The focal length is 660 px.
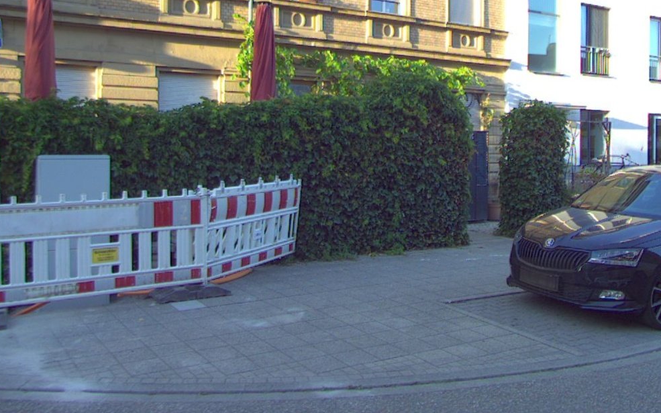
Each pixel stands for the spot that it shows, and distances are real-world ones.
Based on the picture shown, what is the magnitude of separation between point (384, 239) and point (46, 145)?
16.2 ft

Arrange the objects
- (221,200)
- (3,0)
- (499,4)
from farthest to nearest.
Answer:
(499,4)
(3,0)
(221,200)

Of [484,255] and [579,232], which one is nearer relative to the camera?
[579,232]

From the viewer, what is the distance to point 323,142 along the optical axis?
9.39 meters

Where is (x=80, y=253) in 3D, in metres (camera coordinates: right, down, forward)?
(-2.46, 0.44, 6.53)

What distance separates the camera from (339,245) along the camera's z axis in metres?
9.55

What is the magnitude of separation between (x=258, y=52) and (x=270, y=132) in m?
4.23

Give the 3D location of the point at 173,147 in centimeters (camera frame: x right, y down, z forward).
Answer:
(-198, -72, 826)

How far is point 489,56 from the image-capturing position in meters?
20.2

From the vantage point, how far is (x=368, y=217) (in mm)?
9853

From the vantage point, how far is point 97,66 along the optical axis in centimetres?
1436

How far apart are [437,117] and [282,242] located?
3.25m

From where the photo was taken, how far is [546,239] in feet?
22.0

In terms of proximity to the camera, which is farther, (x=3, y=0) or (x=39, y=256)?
(x=3, y=0)

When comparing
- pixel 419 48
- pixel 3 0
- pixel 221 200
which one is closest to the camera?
pixel 221 200

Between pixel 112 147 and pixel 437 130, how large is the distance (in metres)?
5.01

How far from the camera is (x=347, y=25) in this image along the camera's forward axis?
17680 millimetres

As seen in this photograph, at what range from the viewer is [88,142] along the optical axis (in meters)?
7.61

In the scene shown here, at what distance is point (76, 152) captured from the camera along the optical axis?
287 inches

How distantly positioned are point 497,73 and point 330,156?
12814mm

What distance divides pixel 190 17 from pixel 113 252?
32.3 ft

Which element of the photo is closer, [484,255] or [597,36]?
[484,255]

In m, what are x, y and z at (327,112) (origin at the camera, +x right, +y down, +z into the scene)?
(-0.05, -1.30, 9.39)
